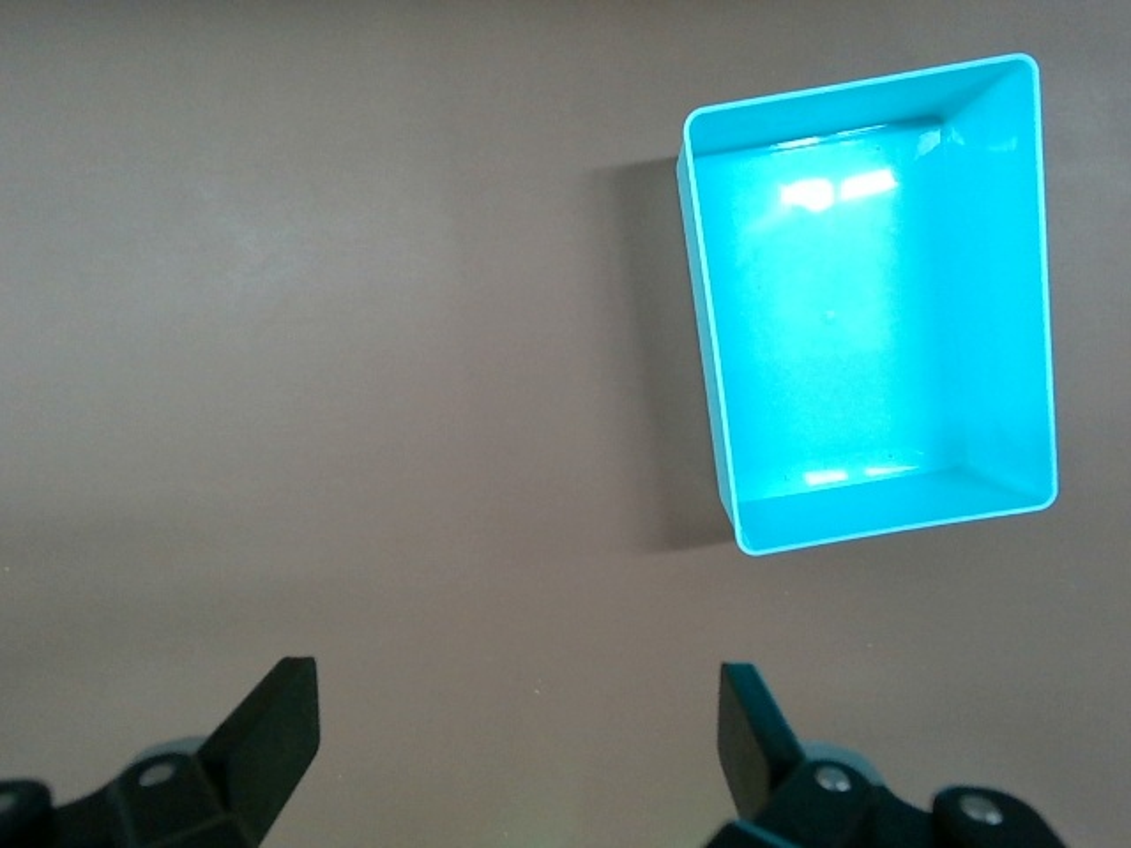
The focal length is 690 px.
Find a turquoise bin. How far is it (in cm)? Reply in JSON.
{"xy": [866, 216], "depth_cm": 57.6}
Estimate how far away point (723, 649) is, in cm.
63.5
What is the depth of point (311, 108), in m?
0.561
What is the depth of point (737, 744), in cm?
13.0
